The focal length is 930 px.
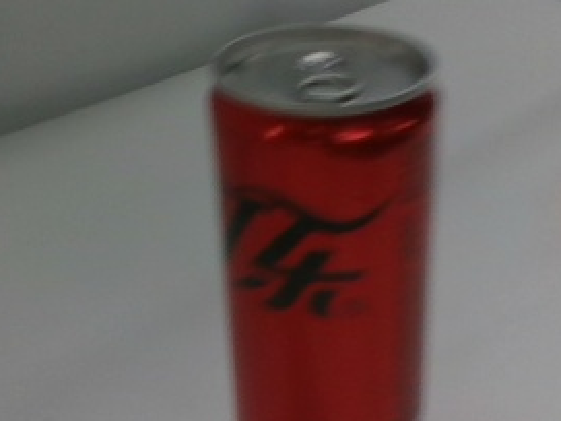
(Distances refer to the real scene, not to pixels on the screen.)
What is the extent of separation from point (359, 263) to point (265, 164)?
3.3 centimetres

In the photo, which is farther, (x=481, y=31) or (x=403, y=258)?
(x=481, y=31)

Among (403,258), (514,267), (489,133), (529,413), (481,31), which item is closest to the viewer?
(403,258)

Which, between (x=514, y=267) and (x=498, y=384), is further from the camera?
(x=514, y=267)

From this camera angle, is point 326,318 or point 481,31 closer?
point 326,318

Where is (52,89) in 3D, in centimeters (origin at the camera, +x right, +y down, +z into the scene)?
(-12.9, -6.8, 52.3)

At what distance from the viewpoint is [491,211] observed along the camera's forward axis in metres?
0.410

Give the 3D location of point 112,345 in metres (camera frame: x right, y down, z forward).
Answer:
(-0.064, 0.051, 0.351)

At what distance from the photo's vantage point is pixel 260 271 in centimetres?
22.2

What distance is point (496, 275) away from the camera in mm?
371

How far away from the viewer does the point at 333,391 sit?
9.38 inches

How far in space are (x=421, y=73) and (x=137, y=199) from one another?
0.785ft

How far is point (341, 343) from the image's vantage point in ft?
0.750

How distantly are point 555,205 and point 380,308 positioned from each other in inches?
8.20

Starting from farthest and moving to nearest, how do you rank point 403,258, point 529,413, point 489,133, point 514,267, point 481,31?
1. point 481,31
2. point 489,133
3. point 514,267
4. point 529,413
5. point 403,258

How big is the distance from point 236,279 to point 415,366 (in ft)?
0.187

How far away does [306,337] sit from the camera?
0.228m

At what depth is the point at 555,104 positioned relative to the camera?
19.35 inches

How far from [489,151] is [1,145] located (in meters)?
0.244

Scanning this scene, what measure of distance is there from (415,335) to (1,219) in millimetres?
246

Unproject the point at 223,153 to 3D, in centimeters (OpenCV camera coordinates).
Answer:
(-1.3, -1.3, 21.2)

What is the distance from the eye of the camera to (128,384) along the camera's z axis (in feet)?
1.090

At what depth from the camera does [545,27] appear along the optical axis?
1.886 feet
